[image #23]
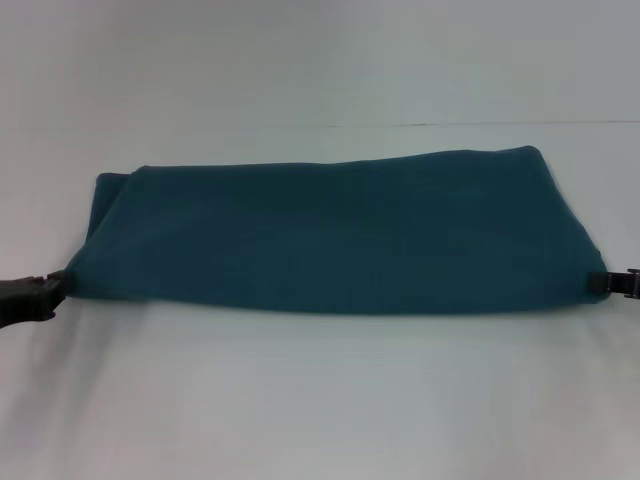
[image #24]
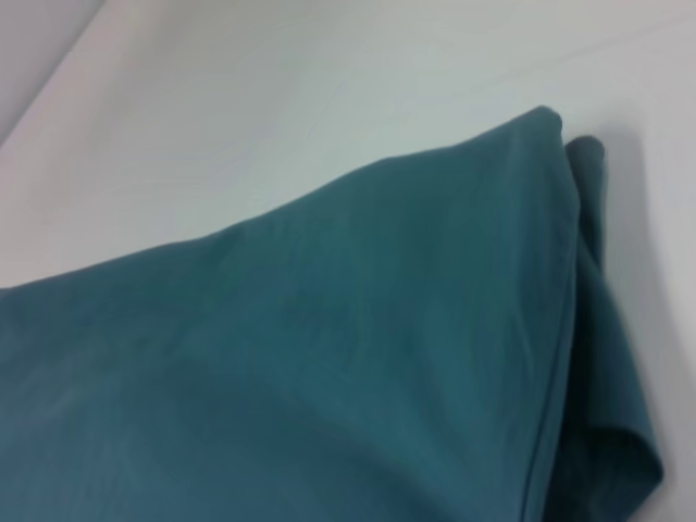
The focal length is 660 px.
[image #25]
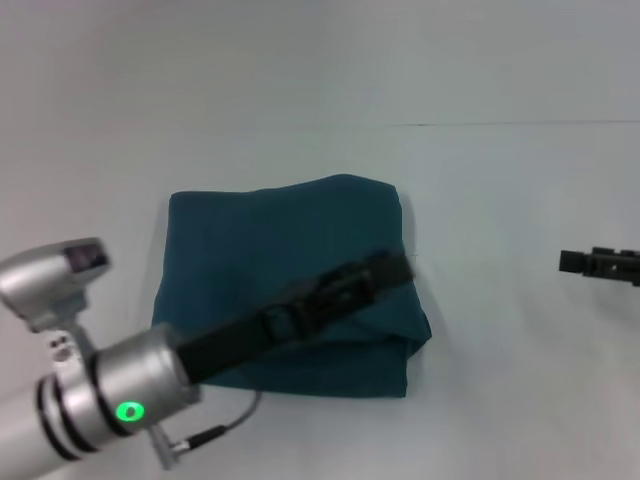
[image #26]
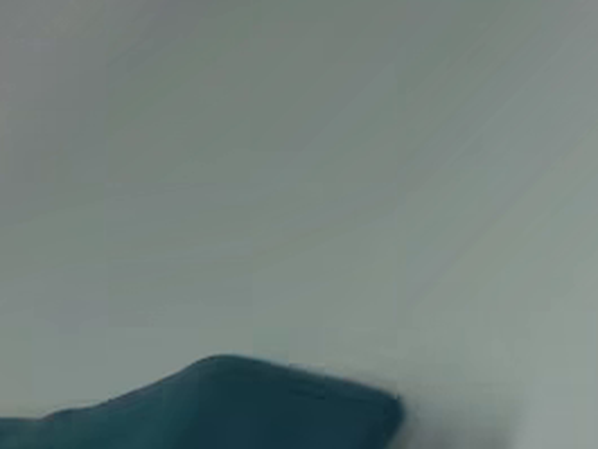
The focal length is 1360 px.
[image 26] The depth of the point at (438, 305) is 0.449 m.
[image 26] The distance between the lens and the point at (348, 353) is 0.457 m.
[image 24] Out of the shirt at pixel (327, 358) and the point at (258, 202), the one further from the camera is the point at (258, 202).
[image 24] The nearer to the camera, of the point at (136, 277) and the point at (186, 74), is the point at (136, 277).
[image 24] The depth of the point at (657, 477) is 0.203 m.
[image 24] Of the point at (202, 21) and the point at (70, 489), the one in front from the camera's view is the point at (70, 489).
